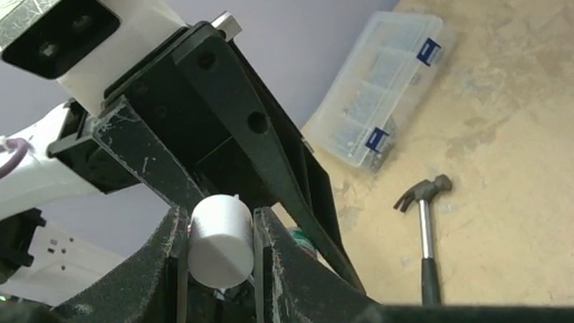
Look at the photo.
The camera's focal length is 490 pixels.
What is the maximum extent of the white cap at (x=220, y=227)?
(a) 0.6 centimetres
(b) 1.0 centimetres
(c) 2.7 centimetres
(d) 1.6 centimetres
(c)
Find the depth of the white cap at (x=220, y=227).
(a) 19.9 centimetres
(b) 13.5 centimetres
(b)
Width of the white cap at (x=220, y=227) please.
1.7 centimetres.
